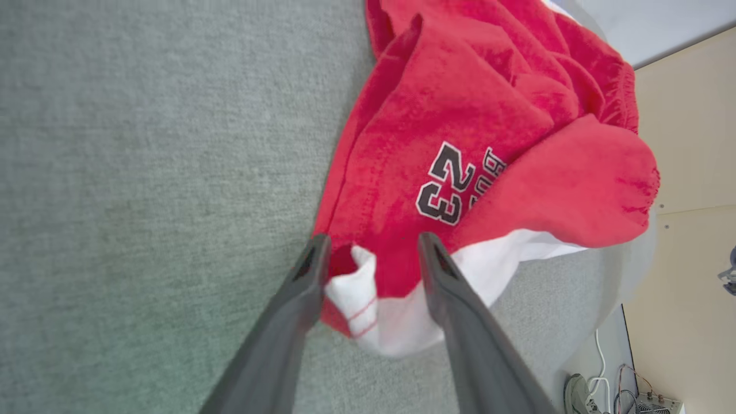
From this vantage point, how far off is the garment near (x=460, y=115)? No need to be exact. Answer: about 5 inches
What is the distance between the camera and the surface at (x=249, y=250)? No need to be exact. Answer: about 4 inches
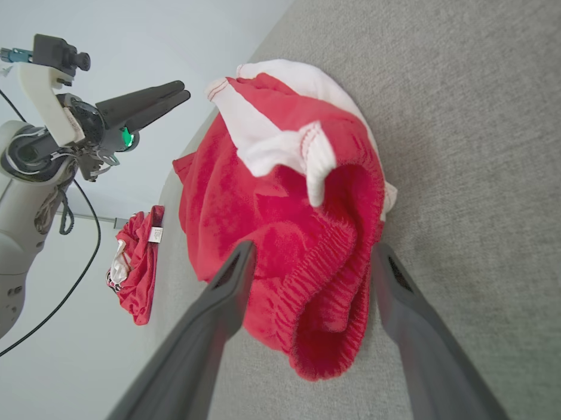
From this vantage point, how far off is the gathered elastic waistband near (x=324, y=274)? No need to be exact. Answer: about 5 inches
What is the distance between the camera and the surface at (x=20, y=148)? No need to be exact. Answer: about 11 inches
